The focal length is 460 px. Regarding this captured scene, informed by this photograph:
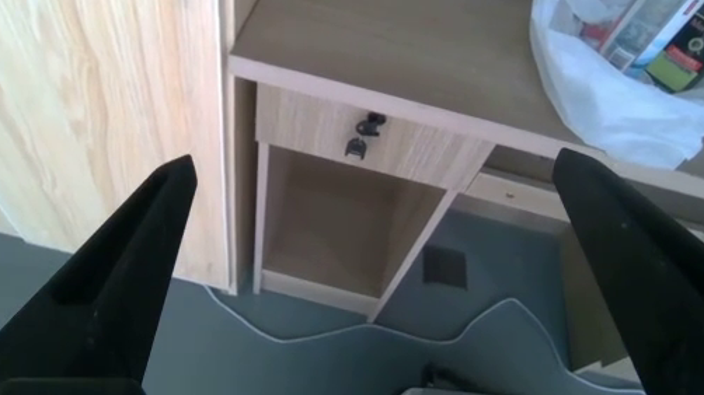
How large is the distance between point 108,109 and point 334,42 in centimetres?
31.3

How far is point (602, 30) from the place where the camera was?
66.7cm

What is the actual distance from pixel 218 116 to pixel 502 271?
3.025ft

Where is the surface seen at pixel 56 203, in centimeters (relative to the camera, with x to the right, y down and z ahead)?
(-53.5, 1.2, 80.0)

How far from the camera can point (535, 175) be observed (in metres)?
0.624

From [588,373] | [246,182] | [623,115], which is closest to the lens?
[623,115]

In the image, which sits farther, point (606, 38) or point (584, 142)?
point (606, 38)

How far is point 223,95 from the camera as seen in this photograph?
0.548 meters

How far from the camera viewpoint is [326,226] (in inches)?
42.39

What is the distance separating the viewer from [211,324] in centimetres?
102.2

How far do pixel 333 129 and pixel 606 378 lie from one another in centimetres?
98.5

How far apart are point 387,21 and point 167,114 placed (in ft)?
1.013

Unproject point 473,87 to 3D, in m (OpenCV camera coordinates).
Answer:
(0.142, -0.129, 0.551)

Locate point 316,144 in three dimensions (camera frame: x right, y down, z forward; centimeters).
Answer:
(-4.9, -6.8, 60.6)

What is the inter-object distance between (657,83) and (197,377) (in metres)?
0.961

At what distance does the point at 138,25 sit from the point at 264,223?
41.8 cm

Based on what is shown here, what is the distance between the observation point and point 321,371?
101.3 centimetres

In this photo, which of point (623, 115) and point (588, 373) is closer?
point (623, 115)

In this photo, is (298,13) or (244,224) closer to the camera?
(298,13)

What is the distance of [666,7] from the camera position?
0.560m

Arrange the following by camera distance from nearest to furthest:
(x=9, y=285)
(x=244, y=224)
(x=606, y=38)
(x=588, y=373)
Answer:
(x=606, y=38), (x=244, y=224), (x=9, y=285), (x=588, y=373)

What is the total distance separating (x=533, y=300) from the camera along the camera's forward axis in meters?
1.209

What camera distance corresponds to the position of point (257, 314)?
1055 millimetres
